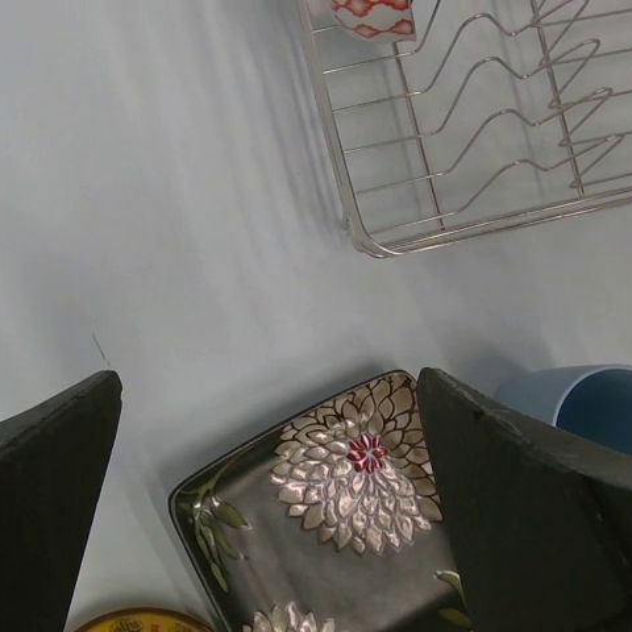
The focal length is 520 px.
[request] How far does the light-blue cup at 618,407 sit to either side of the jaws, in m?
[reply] Right: 0.224 m.
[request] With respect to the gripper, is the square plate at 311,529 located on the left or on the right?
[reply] Right.
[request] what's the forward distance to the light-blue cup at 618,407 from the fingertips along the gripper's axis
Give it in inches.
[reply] 3.2 in.
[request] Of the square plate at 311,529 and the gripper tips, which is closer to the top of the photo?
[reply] The gripper tips.
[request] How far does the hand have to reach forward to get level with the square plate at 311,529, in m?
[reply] 0.036 m.
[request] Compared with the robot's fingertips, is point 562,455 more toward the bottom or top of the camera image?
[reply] Bottom.
